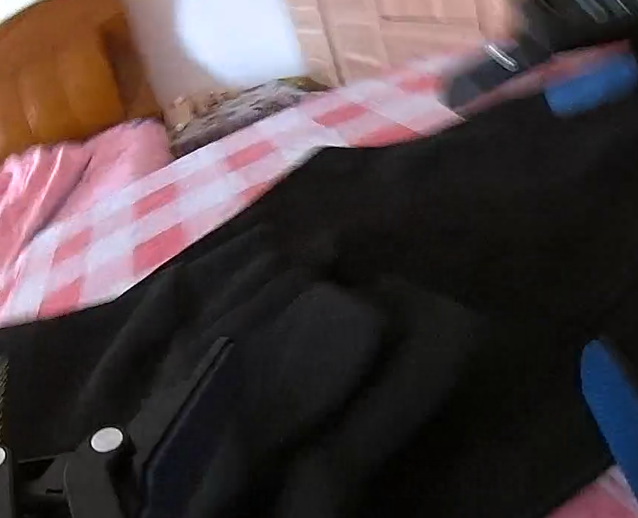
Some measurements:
the black pants located at (x=455, y=223) depth (from camera) - 27cm.
the surface at (x=468, y=9) camera range - 77cm.
farther target (the surface at (x=61, y=115), the surface at (x=403, y=0)) - The surface at (x=61, y=115).
greater camera distance (the surface at (x=95, y=85), the surface at (x=600, y=136)) - The surface at (x=95, y=85).
the surface at (x=468, y=210) or the surface at (x=487, y=79) farther away - The surface at (x=468, y=210).
line length the black pants located at (x=455, y=223) to the surface at (x=600, y=136) - 14cm.
